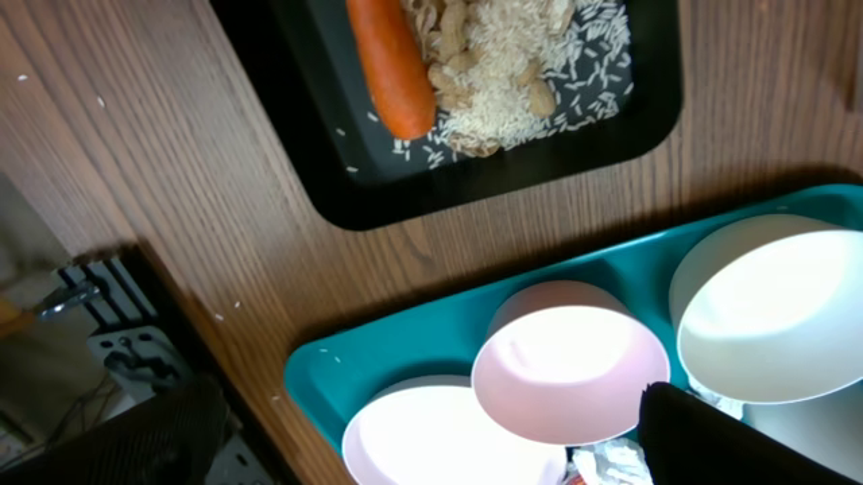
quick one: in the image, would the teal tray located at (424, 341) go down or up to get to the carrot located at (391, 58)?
up
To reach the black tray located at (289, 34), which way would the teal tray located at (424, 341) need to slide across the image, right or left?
left
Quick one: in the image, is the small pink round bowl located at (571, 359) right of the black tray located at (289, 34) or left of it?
right
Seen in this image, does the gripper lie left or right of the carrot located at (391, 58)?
right
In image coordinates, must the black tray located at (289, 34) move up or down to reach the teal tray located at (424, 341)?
down
